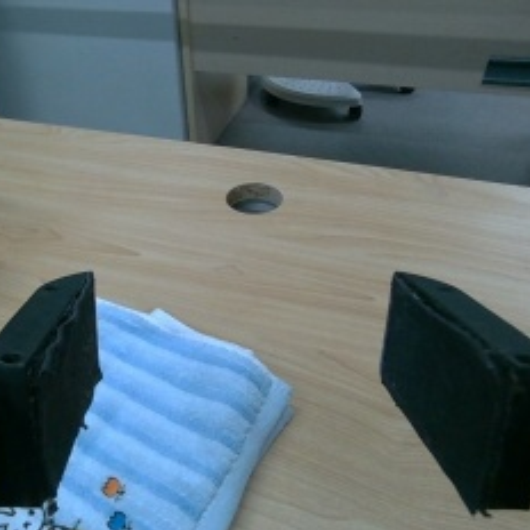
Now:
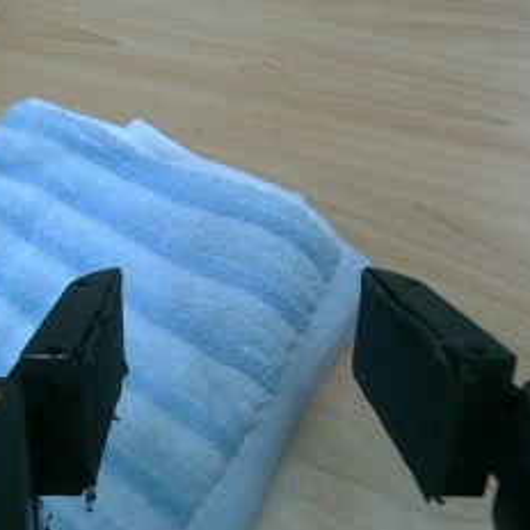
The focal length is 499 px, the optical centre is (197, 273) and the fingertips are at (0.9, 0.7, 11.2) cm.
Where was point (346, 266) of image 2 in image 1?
[275, 388]
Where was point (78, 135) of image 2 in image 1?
[126, 320]
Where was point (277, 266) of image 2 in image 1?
[238, 389]
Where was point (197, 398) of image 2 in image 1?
[200, 458]
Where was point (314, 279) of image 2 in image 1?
[257, 395]
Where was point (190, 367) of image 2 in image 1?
[196, 443]
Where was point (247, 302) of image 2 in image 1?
[223, 408]
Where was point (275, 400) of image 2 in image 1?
[240, 458]
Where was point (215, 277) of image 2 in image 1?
[207, 397]
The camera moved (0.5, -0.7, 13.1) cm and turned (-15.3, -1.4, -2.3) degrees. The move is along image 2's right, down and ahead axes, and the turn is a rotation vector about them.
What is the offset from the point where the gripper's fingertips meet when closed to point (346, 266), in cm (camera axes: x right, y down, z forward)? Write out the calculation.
In image 1: (275, 388)
Lens distortion: small
With the camera's turn undone = (275, 388) rotated by (15.3, 1.4, 2.3) degrees = (284, 256)
Disparity in x = 284 - 346 = -62 px
Pixels from centre = 284 - 197 = 87 px
Depth = (focal length * move right - pixels from centre * move ahead) / disparity = (499 * 0.5 - 87 * 13.1) / (-62) = (249.5 - 1139.7) / (-62) = -890.2 / (-62) = 14.4 cm
Right of the camera = (x - centre x) * depth / focal length = (346 - 197) * 14.4 / 499 = 4.3 cm
Down from the camera = (y - centre y) * depth / focal length = (266 - 273) * 14.4 / 499 = -0.2 cm
Offset = (right, down, depth) - fingertips = (4.3, -0.2, 14.4) - (0.9, 0.7, 11.2) = (3.4, -0.9, 3.2) cm
Would the fingertips close on that exact spot? no
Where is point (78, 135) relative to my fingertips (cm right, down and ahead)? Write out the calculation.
In image 1: (126, 320)
Lens distortion: small
With the camera's turn undone = (126, 320) rotated by (15.3, 1.4, 2.3) degrees = (139, 183)
Disparity in x = 139 - 78 = 61 px
Pixels from centre = 139 - 197 = -58 px
Depth = (focal length * move right - pixels from centre * move ahead) / disparity = (499 * 0.5 - (-58) * 13.1) / 61 = (249.5 - (-759.8)) / 61 = 1009.3 / 61 = 16.5 cm
Right of the camera = (x - centre x) * depth / focal length = (78 - 197) * 16.5 / 499 = -3.9 cm
Down from the camera = (y - centre y) * depth / focal length = (135 - 273) * 16.5 / 499 = -4.6 cm
Offset = (right, down, depth) - fingertips = (-3.9, -4.6, 16.5) - (0.9, 0.7, 11.2) = (-4.8, -5.3, 5.3) cm
Would the fingertips close on that exact spot? no
